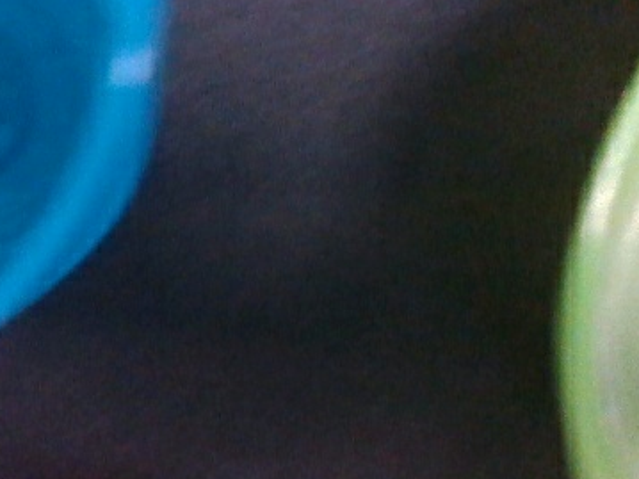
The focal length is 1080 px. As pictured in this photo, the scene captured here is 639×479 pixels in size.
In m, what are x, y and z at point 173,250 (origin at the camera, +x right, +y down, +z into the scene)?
(-0.021, 0.001, 0.151)

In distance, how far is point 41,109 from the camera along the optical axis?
0.486 ft

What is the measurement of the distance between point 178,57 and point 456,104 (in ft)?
0.13

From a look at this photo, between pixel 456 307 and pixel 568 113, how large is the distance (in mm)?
31

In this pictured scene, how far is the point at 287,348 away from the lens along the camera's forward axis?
0.498 feet

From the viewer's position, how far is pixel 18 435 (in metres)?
0.15

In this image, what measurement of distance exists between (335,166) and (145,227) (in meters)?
0.03

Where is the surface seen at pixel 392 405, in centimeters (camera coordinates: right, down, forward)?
(1.0, 2.3, 15.2)

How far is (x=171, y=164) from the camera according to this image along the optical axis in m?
0.15

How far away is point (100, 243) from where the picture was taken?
15.1cm

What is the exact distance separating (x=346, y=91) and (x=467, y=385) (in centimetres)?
4.5

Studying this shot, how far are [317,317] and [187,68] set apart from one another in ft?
0.13

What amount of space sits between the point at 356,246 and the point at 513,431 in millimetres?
34

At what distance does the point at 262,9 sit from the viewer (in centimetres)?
15.3

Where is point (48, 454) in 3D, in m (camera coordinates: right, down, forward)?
(-0.038, 0.030, 0.150)

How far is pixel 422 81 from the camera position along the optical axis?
0.15 m

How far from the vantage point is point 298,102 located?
0.502ft

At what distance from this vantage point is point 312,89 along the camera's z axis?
0.502ft
